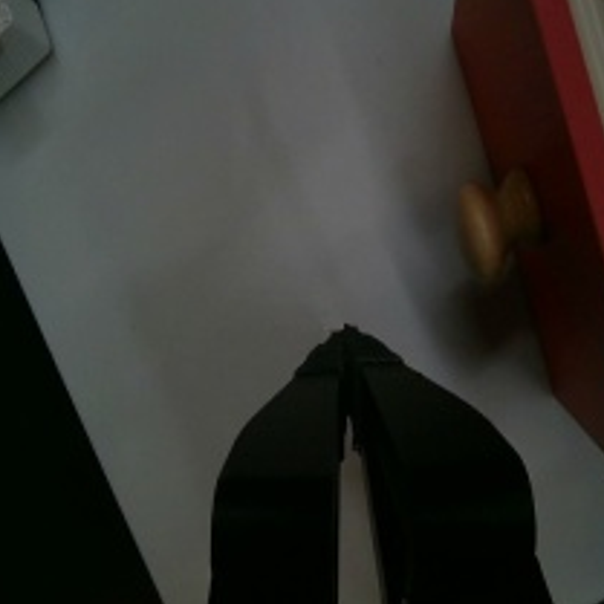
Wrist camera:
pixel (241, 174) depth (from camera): 184 mm
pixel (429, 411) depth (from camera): 90 mm
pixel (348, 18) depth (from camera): 173 mm
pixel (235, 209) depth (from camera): 185 mm
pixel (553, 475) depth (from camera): 161 mm
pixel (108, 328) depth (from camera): 201 mm
